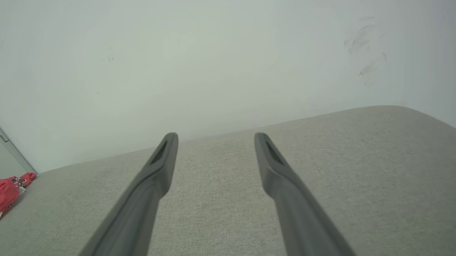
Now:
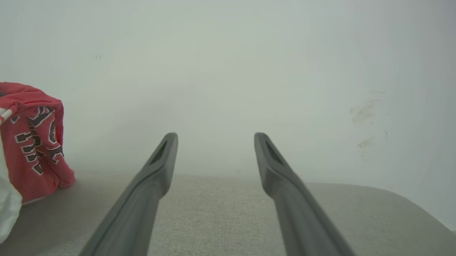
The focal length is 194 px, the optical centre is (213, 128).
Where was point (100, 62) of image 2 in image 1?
[114, 62]
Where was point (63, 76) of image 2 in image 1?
[88, 84]
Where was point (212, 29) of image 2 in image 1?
[200, 4]
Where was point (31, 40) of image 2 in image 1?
[53, 60]
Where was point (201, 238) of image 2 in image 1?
[232, 167]
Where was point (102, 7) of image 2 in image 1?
[101, 14]
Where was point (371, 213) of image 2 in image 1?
[369, 123]
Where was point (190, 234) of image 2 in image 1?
[223, 167]
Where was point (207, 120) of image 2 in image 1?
[217, 87]
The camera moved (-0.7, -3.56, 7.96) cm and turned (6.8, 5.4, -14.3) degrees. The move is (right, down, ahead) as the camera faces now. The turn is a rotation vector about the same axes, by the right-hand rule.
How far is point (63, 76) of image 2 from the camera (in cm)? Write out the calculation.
In image 1: (88, 84)
Lens distortion: too large to triangulate
Estimated depth: about 56.7 cm
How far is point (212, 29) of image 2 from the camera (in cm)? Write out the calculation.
In image 1: (200, 4)
Lens distortion: small
Corrected for the turn = (200, 4) rotated by (-6.8, -5.4, 14.3) degrees = (210, 32)
Parallax in y = 32 - 29 = 3 px, too small to triangulate
Estimated depth: about 48.2 cm
